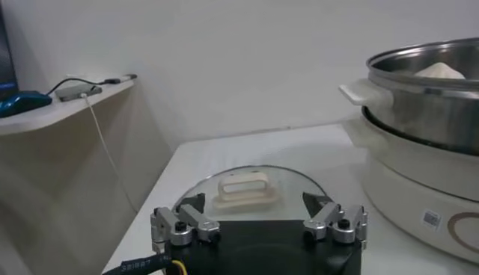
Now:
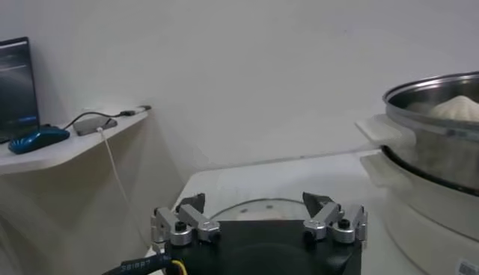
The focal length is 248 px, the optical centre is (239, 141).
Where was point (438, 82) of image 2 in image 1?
[419, 50]
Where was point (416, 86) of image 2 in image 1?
[398, 54]
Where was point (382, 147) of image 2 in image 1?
[363, 109]
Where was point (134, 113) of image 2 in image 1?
[119, 81]
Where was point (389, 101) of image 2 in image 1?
[372, 65]
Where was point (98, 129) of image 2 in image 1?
[82, 95]
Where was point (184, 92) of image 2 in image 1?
[170, 60]
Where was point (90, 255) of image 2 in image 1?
[80, 225]
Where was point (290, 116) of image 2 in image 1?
[278, 86]
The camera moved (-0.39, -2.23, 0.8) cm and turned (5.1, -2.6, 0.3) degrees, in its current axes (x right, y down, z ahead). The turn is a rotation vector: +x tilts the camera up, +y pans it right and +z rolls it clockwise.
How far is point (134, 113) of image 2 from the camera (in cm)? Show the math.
In image 1: (119, 81)
Lens distortion: small
Without the rotation = (119, 81) rotated by (-5.1, 2.6, -0.3) degrees = (134, 105)
Parallax in y = 105 − 113 = -8 px, too small to triangulate
Depth by eye ≈ 65.9 cm
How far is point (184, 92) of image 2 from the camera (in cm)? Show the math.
In image 1: (170, 60)
Lens distortion: small
Without the rotation = (170, 60) rotated by (-5.1, 2.6, -0.3) degrees = (183, 85)
Parallax in y = 85 − 92 = -7 px, too small to triangulate
Depth by eye ≈ 68.6 cm
